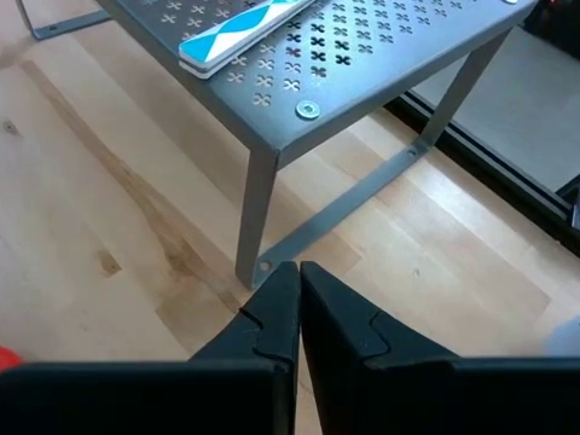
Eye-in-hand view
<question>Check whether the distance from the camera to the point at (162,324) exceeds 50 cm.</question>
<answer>no</answer>
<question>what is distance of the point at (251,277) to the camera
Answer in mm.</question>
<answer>242 mm</answer>
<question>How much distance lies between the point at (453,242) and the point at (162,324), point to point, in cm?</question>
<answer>21.8 cm</answer>
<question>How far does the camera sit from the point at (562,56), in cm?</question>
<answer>219.6 cm</answer>
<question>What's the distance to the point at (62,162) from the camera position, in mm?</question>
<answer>280 mm</answer>
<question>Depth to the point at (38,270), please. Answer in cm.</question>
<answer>23.6 cm</answer>
